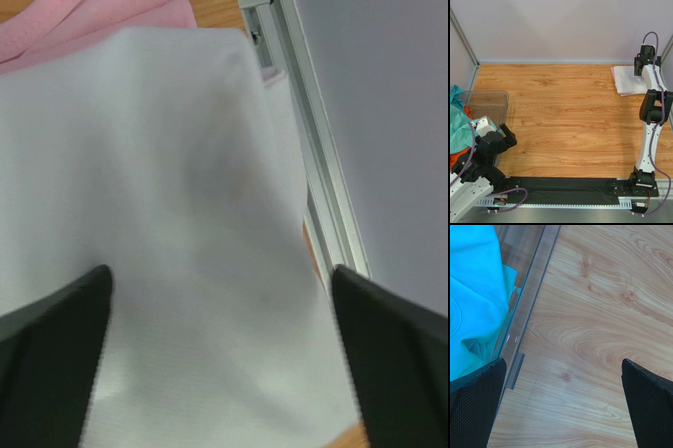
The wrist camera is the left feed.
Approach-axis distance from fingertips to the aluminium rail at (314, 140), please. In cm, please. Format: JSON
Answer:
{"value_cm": 13.8}
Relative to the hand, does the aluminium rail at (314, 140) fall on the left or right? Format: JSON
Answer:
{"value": "right"}
